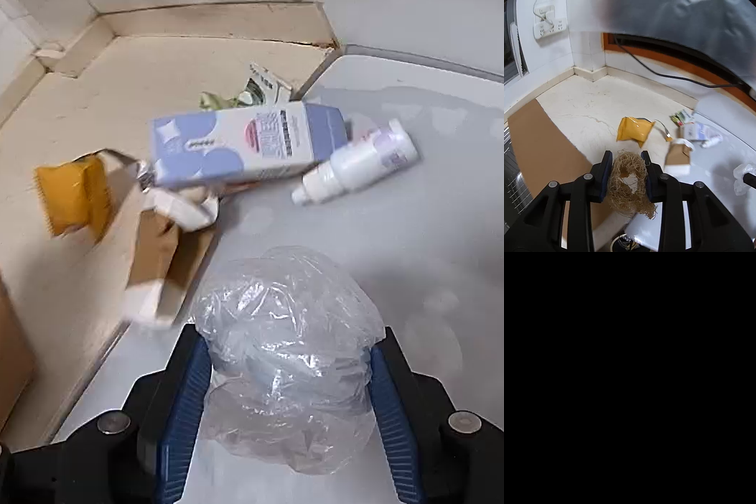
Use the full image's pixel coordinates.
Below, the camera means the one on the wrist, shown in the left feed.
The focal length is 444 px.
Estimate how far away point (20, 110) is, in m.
0.605
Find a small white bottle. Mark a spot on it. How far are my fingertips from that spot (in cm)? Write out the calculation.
Where the fingertips would meet: pixel (285, 350), depth: about 12.9 cm
Small white bottle: pixel (357, 164), depth: about 22.6 cm
Forward = object depth - fingertip depth = 22.6 - 12.9 = 9.7 cm
Right of the fingertips: about 3.8 cm
Down from the fingertips: about -7.0 cm
Straight-line distance = sqrt(forward^2 + right^2 + down^2) = sqrt(9.7^2 + 3.8^2 + (-7.0)^2) = 12.6 cm
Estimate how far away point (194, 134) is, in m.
0.222
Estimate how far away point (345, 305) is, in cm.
11.5
